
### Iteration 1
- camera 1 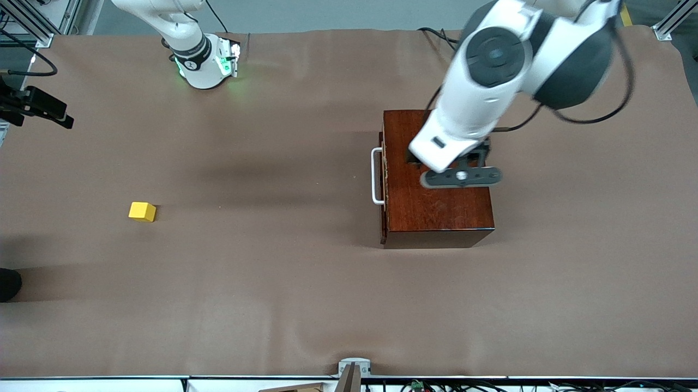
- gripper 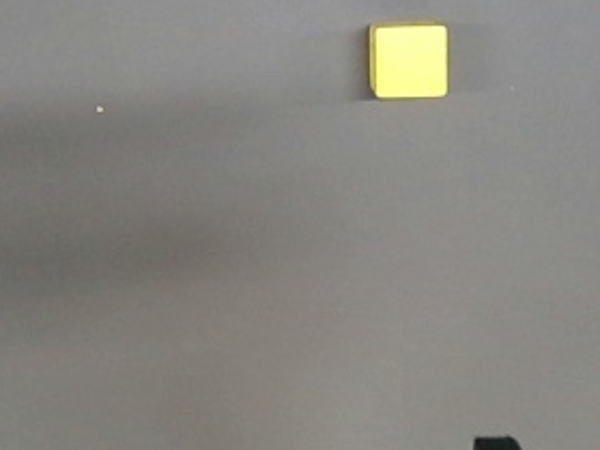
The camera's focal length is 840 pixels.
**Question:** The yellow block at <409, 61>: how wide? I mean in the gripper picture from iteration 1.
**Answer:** 5.5 centimetres


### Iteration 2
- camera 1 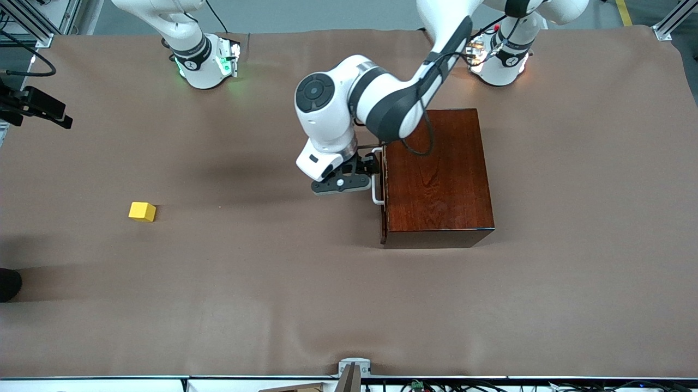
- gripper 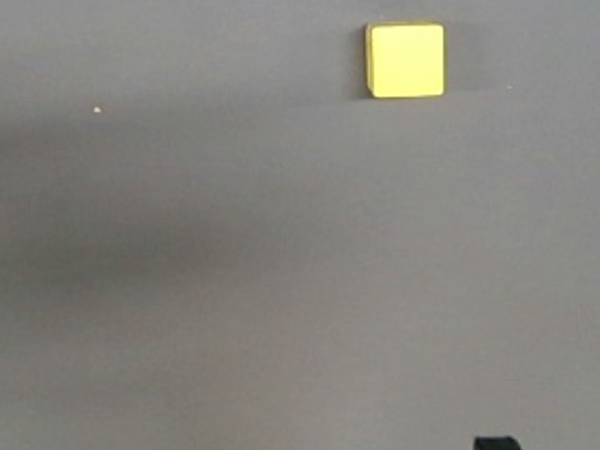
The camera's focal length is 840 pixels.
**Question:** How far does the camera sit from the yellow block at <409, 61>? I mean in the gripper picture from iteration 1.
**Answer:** 57.9 centimetres

